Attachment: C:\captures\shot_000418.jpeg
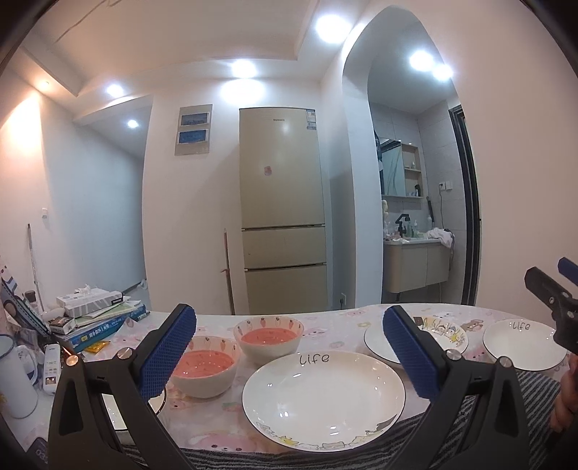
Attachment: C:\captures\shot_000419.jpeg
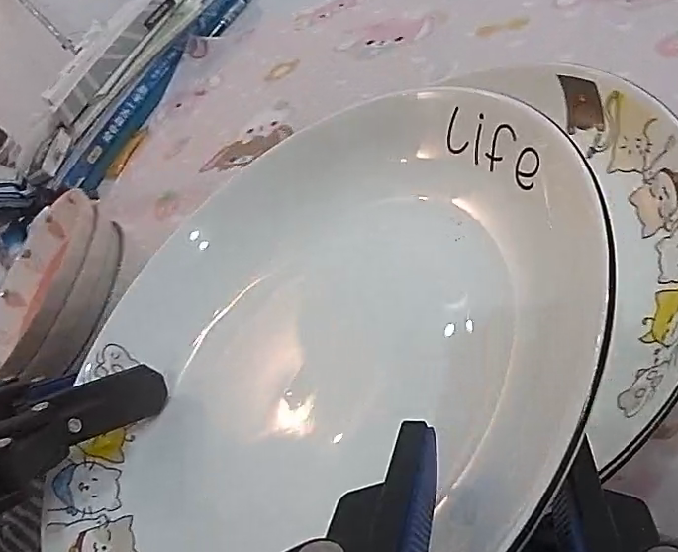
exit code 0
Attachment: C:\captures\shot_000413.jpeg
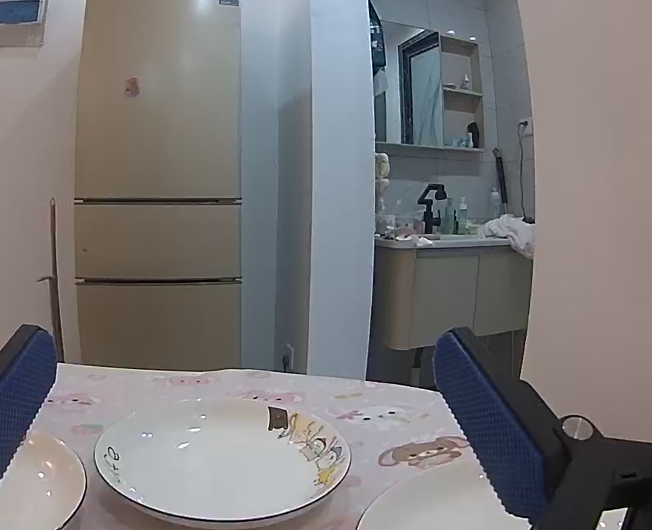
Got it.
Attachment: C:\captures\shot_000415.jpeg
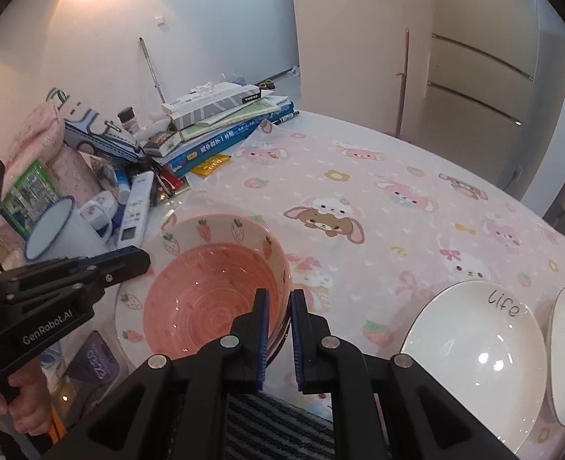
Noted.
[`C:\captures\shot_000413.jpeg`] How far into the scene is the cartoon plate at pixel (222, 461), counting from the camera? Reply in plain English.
37 centimeters, roughly.
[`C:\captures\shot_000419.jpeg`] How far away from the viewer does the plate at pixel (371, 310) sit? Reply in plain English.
Estimated at 19 centimeters.
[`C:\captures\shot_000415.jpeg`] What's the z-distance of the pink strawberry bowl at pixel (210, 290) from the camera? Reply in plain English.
It's roughly 18 centimeters from the lens.
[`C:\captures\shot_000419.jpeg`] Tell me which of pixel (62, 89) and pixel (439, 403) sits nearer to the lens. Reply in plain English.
Pretty sure it's pixel (439, 403).
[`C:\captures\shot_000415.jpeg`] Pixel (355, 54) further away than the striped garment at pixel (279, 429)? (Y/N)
Y
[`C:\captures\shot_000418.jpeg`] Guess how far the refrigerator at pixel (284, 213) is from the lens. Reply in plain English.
About 135 centimeters.
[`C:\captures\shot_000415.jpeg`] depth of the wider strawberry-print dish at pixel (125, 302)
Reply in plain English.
14 centimeters.
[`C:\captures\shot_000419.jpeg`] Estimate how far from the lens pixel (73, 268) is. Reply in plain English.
30 centimeters, roughly.
